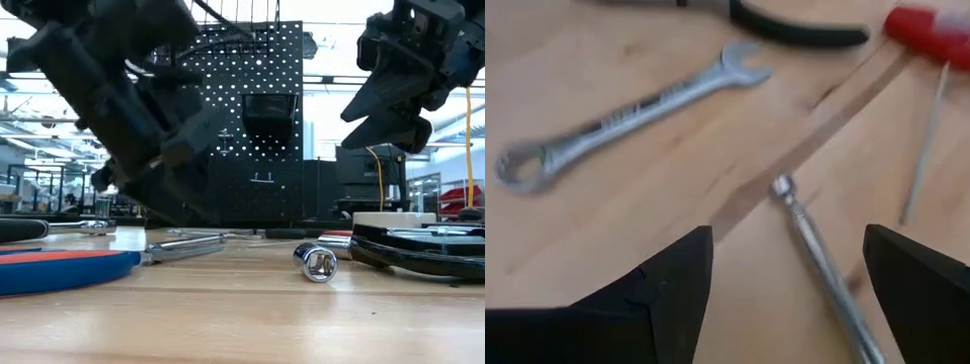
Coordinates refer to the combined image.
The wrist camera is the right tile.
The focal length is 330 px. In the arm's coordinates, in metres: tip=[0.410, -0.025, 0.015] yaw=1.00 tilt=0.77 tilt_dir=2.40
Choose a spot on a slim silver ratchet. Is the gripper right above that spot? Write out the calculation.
Slim silver ratchet: at (822, 257)
Spot straight below the gripper: (776, 255)
Error right in the picture ≈ 0.017 m
Error up in the picture ≈ -0.002 m
Picture right, in the arm's axes = (cos(yaw), sin(yaw)) = (cos(1.00), sin(1.00)) = (0.540, 0.841)
Picture up, in the arm's axes = (-sin(yaw), cos(yaw)) = (-0.841, 0.540)
Move = error right × picture right + error up × picture up = 0.017 × (0.540, 0.841) + (-0.002) × (-0.841, 0.540) = (0.011, 0.013) m
New position = tip + move = (0.410, -0.025) + (0.011, 0.013) = (0.421, -0.012) m
Distance to move = √(0.011² + 0.013²) = 0.017 m
Lined up (within 0.02 m)? 0.017 < 0.02, so yes
